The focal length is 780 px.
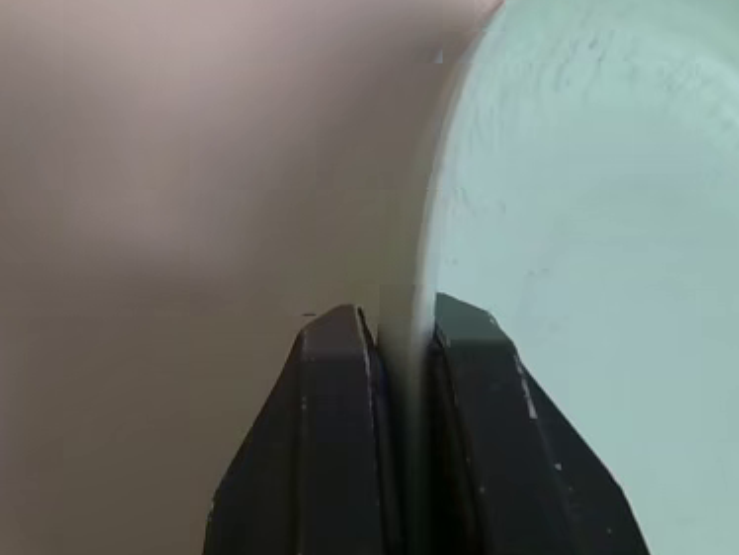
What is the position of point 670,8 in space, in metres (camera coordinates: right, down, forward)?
(0.062, -0.056, 0.167)

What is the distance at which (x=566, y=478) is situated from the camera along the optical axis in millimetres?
67

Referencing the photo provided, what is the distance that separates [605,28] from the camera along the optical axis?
0.157 m

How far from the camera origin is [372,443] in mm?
68

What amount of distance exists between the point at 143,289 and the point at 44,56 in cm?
5.0

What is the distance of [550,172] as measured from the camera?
5.63 inches

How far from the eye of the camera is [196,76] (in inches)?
6.40

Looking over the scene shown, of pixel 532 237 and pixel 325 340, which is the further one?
pixel 532 237

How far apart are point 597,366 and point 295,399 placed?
81mm

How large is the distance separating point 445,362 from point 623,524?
0.021 metres

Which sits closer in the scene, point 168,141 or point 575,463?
point 575,463

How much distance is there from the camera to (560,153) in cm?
14.6

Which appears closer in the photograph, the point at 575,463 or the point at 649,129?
the point at 575,463

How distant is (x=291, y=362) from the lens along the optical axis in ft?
0.251

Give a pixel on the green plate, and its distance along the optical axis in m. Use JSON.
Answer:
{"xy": [670, 305], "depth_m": 0.159}

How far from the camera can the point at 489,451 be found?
0.068m

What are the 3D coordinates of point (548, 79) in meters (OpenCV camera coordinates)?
(0.032, -0.036, 0.145)
